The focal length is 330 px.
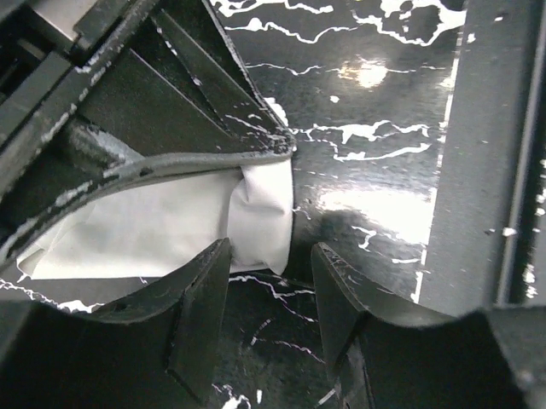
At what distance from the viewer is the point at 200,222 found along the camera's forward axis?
0.17 meters

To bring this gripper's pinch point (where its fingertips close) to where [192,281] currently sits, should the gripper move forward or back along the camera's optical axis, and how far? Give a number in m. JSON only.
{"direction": "back", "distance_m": 0.055}

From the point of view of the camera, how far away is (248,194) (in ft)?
0.51

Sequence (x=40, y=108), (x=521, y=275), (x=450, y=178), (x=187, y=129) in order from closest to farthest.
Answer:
(x=40, y=108)
(x=187, y=129)
(x=521, y=275)
(x=450, y=178)

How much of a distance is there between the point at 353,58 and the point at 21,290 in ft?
0.74

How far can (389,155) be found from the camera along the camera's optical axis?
0.16 metres

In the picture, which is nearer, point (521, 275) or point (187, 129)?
point (187, 129)

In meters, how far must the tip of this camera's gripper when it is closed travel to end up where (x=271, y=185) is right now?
0.03

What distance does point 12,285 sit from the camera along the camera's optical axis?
0.19 meters

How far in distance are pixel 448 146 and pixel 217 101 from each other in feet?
0.40

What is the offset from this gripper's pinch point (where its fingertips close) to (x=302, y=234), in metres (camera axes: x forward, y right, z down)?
(0.015, 0.016, -0.006)

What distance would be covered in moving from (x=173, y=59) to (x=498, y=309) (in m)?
0.10

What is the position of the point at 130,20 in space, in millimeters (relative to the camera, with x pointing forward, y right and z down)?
(82, -36, -47)

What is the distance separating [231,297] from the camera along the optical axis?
169 millimetres

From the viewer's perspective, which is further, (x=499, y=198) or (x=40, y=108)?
(x=499, y=198)

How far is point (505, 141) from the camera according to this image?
0.17 m

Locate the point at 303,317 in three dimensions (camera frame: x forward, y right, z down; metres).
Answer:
(0.162, 0.014, 0.053)

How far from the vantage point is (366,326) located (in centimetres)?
6.7

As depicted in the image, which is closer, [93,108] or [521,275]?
[93,108]

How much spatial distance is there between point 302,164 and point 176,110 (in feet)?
0.26

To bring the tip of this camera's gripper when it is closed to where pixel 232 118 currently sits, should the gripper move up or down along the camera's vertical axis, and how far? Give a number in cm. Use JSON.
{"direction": "up", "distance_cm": 5.2}

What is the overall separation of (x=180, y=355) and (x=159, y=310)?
0.02 metres

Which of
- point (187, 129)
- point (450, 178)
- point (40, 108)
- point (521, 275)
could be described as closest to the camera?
point (40, 108)

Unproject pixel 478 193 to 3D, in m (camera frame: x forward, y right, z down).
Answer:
(0.166, 0.102, -0.007)

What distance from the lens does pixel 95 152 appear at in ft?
0.26

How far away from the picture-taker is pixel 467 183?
0.17 m

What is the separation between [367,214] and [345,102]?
2.21 inches
